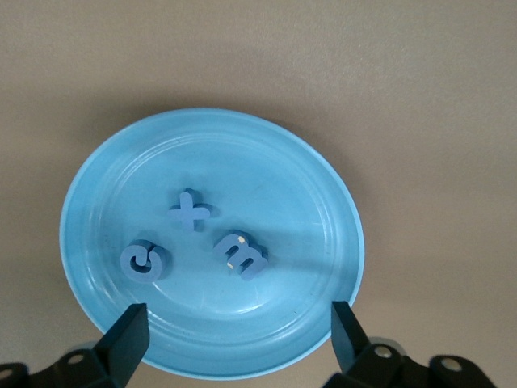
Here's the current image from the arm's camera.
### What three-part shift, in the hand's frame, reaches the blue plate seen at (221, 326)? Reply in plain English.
1.8 cm left, 5.0 cm down and 7.1 cm forward to reach the blue plate.

